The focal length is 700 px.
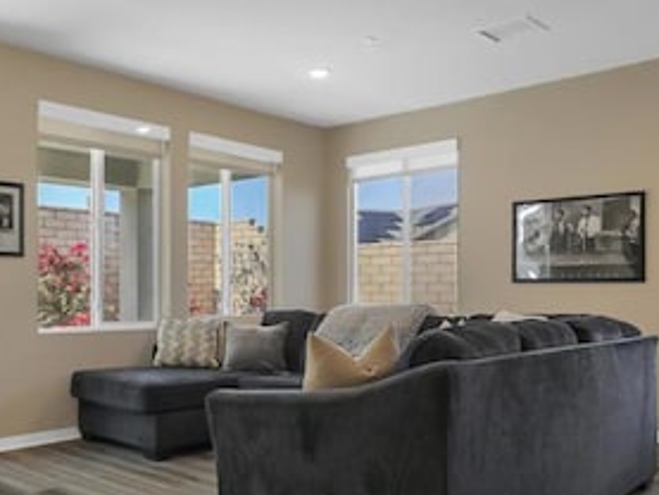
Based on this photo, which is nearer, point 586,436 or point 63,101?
point 586,436

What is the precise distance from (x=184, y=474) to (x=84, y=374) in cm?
117

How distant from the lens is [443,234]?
6266 mm

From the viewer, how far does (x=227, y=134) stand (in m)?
6.00

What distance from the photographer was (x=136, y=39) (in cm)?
441

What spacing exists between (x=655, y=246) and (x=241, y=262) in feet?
10.4

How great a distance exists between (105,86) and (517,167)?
128 inches

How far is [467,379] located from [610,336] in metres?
1.60

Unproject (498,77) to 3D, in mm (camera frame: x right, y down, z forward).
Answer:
(1205, -1247, 5574)

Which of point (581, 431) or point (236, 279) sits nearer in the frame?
point (581, 431)

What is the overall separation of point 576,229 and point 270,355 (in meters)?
2.47

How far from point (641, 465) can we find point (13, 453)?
3577 millimetres

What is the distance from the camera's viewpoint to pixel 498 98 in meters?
6.00

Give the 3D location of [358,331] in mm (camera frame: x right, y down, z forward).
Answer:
(160, 570, 4657)

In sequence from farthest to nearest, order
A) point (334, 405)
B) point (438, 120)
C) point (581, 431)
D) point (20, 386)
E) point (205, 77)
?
point (438, 120), point (205, 77), point (20, 386), point (581, 431), point (334, 405)

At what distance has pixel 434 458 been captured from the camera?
214cm

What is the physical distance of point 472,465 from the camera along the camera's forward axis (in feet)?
7.31

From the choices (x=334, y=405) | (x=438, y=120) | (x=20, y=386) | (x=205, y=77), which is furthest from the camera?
(x=438, y=120)

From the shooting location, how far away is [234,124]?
6.08m

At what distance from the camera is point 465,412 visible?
2182mm

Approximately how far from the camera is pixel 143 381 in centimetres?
419

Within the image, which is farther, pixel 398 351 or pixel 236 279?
pixel 236 279

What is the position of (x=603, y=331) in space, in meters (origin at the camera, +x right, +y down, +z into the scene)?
(1.24, 0.41, 3.48)
